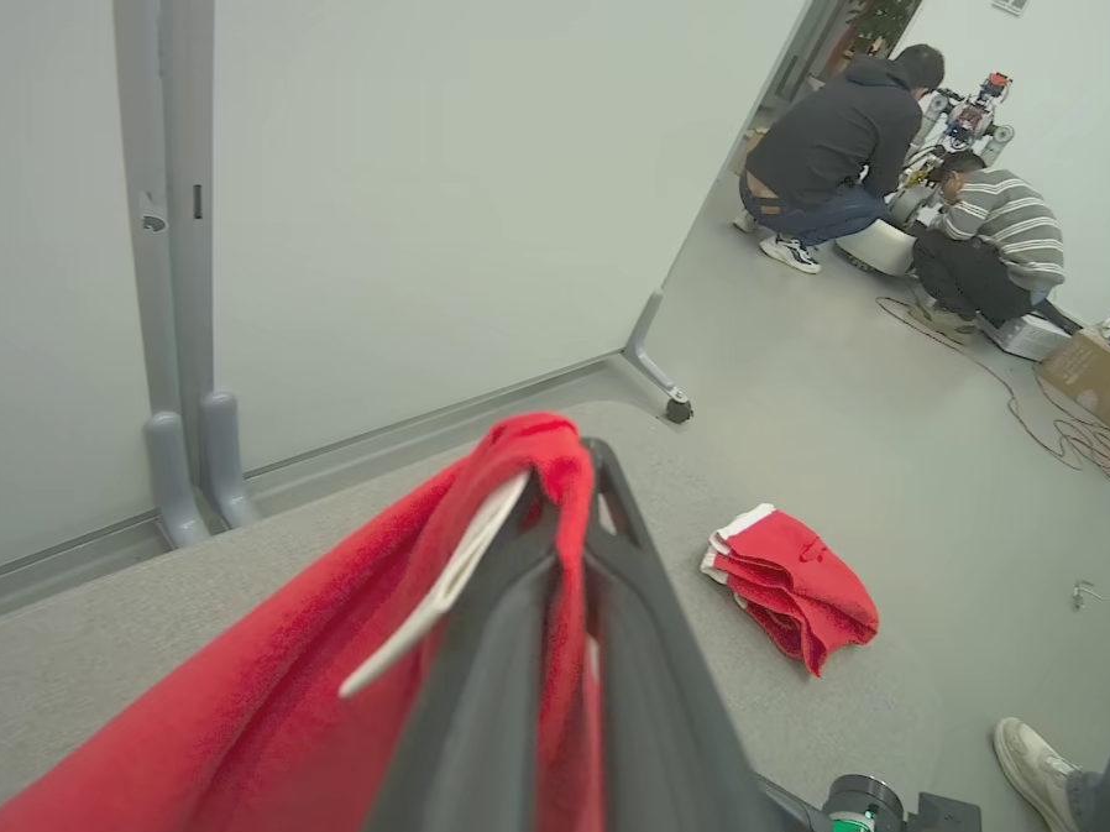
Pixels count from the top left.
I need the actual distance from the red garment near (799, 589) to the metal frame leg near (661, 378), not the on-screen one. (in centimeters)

Roughly 95.9 cm

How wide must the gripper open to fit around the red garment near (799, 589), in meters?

Roughly 0.141 m

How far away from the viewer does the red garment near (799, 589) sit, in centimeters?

Roughly 54.0 cm

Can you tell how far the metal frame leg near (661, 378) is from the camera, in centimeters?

Roughly 146.1 cm

